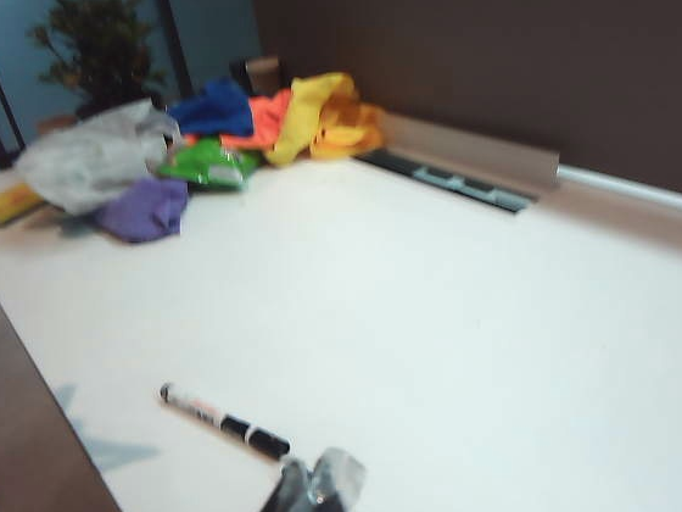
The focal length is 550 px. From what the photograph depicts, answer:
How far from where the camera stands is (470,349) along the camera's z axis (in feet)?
1.754

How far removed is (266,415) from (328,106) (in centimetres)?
66.8

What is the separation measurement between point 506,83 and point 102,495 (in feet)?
2.315

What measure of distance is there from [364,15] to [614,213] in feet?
1.746

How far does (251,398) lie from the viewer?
1.695 feet

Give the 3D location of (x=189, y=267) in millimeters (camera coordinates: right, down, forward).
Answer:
(-197, 15, 732)

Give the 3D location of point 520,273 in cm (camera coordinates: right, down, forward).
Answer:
(20.6, 2.0, 62.7)

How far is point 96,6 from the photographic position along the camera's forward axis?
94.2 cm

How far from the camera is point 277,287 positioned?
667 mm

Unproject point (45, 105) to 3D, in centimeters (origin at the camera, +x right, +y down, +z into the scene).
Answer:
(-171.5, -87.6, 329.7)

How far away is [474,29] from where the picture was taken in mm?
797

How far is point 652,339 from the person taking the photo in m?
0.513

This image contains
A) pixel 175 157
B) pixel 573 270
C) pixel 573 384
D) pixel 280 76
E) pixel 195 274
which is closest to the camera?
pixel 573 384

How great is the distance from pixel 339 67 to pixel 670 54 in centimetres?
60.0

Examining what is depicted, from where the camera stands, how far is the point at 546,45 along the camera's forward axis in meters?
0.724

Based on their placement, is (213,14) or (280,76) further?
(213,14)

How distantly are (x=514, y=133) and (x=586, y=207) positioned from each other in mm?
167

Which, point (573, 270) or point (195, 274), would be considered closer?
point (573, 270)

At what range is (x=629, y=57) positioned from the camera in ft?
2.140

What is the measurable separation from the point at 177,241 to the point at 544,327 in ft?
1.673

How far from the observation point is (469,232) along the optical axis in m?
0.720

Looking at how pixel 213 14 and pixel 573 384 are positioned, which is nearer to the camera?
pixel 573 384

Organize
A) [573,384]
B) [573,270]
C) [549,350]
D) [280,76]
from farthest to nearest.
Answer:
[280,76] > [573,270] > [549,350] > [573,384]
